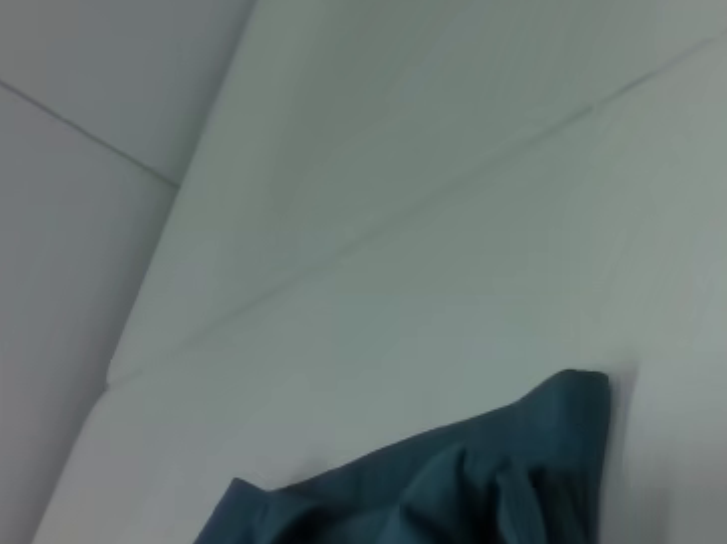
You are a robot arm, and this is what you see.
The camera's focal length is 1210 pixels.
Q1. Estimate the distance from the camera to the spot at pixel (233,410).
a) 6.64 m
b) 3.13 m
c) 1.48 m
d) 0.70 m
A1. d

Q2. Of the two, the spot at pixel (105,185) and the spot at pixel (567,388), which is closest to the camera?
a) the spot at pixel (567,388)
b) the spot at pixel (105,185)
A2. a

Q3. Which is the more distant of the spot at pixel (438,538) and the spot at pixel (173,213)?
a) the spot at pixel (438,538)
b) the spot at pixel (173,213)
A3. b

